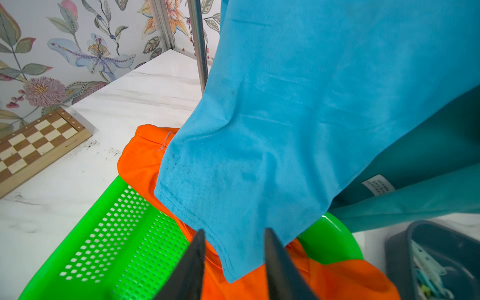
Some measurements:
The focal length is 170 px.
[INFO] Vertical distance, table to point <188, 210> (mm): 98
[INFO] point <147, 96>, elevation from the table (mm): 0
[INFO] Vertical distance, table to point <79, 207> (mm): 0
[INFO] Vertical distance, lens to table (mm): 349
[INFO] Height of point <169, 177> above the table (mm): 117
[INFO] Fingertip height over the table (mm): 242
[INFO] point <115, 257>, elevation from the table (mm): 19
